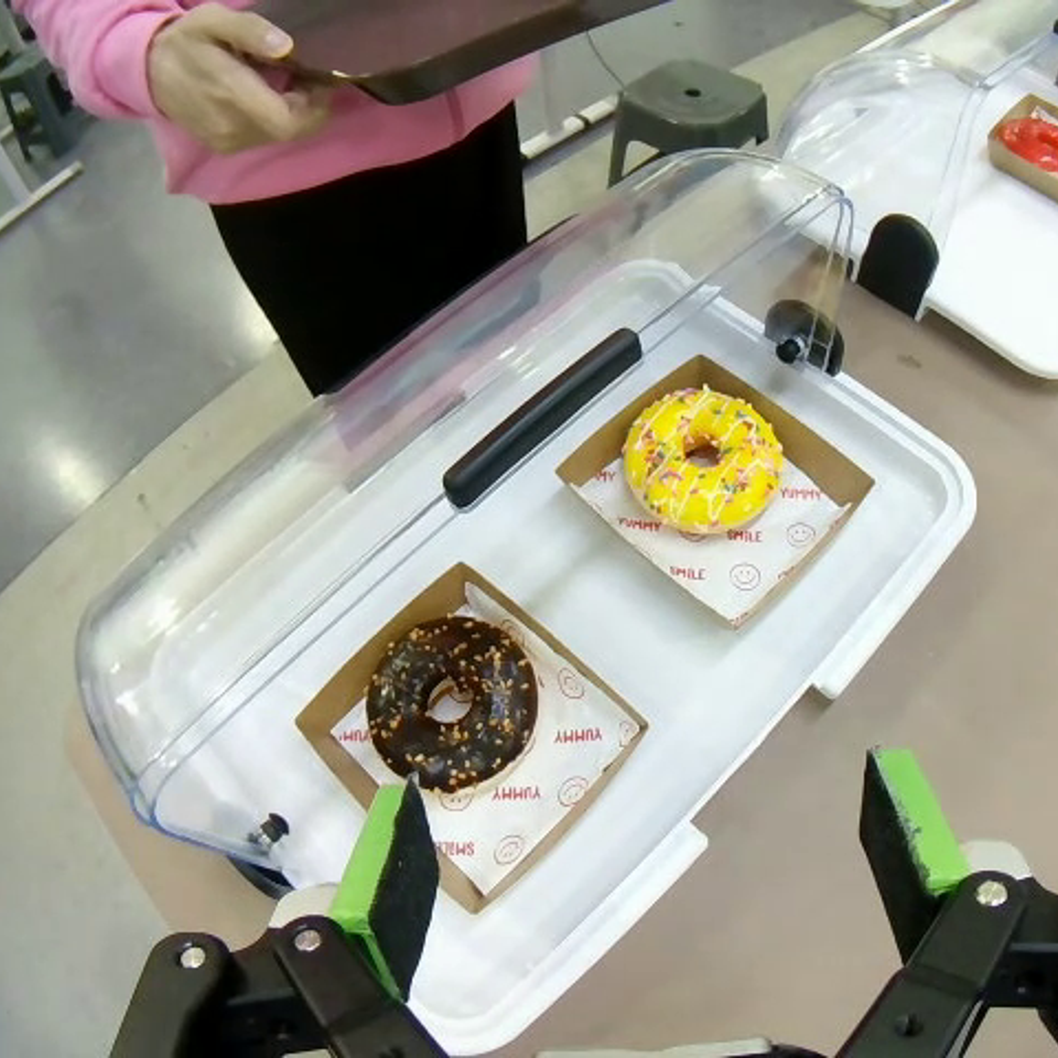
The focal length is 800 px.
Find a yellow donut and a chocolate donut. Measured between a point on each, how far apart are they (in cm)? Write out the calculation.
Yellow donut: at (699, 497), depth ≈ 44.8 cm
Chocolate donut: at (470, 651), depth ≈ 40.6 cm
Gap in the image plane ≈ 14.7 cm
Depth gap = 44.8 − 40.6 = 4.2 cm
Total distance = √(gap in the image plane² + depth gap²) = √(14.7² + 4.2²) = 15.3 cm
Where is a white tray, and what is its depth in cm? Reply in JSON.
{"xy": [715, 684], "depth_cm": 43.1}
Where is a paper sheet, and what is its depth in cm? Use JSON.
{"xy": [488, 825], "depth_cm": 39.7}
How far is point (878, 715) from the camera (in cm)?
42.6
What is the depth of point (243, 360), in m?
1.75
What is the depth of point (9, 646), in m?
1.40
